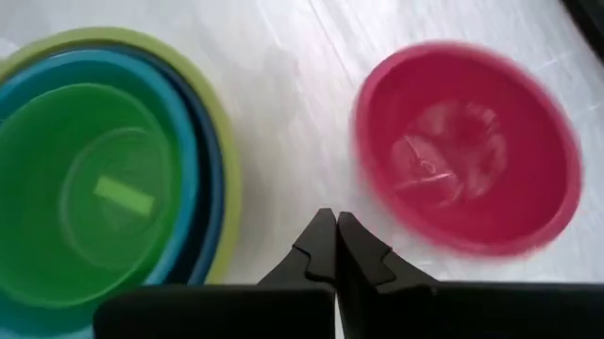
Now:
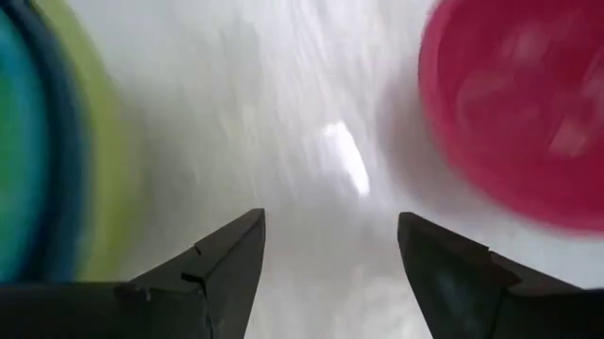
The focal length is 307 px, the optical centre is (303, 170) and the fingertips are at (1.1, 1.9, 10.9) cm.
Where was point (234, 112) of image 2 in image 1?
[275, 135]
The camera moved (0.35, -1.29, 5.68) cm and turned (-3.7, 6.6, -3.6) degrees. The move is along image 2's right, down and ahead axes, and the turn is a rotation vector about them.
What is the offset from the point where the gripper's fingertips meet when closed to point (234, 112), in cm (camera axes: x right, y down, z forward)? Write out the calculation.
Match in image 1: (275, 135)
Lens distortion: small
Without the rotation = (275, 135) rotated by (3.7, -6.6, 3.6) degrees = (241, 111)
Shift in x = 241 − 234 = 7 px, too small to triangulate
Depth ≈ 16.5 cm
Right of the camera = (x − centre x) × depth / focal length = (234 − 303) × 16.5 / 307 = -3.7 cm
Down from the camera = (y − centre y) × depth / focal length = (112 − 170) × 16.5 / 307 = -3.1 cm
From the fingertips = (right, down, depth) − fingertips = (-3.7, -3.1, 16.5) − (1.1, 1.9, 10.9) = (-4.8, -5.0, 5.6) cm
Is that point where the fingertips would close? no
